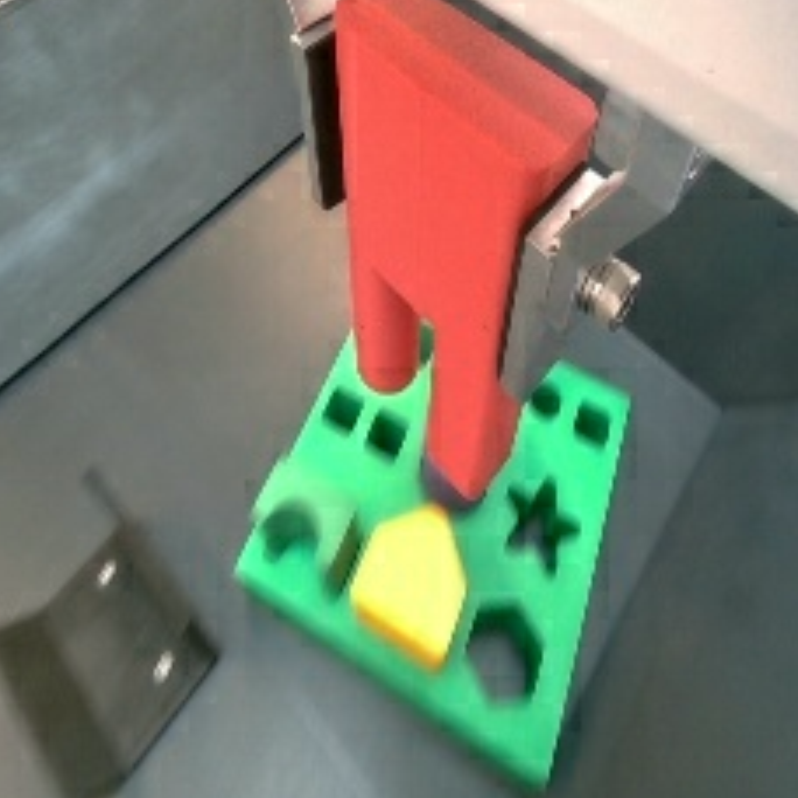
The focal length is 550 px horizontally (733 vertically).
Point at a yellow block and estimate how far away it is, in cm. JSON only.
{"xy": [407, 586], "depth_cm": 32.8}
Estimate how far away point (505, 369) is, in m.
0.130
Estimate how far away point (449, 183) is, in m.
0.118
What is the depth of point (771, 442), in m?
0.435
